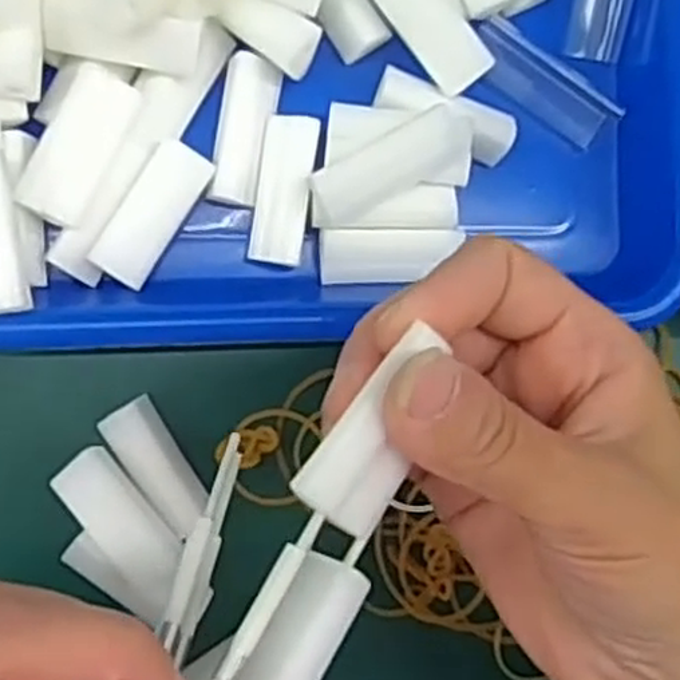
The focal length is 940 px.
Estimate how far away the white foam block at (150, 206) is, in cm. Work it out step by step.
Edges: (192, 150), (111, 277)
True span ≈ 4.5 cm
Apparent span = √((192 − 111)² + (277 − 150)²) = 151 px
Depth = focal length × true span ÷ apparent span = 940 × 4.5 ÷ 151 = 28.0 cm
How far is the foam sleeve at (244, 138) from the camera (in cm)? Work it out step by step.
Edges: (258, 55), (233, 204)
True span ≈ 4.7 cm
Apparent span = √((258 − 233)² + (204 − 55)²) = 151 px
Depth = focal length × true span ÷ apparent span = 940 × 4.7 ÷ 151 = 29.3 cm
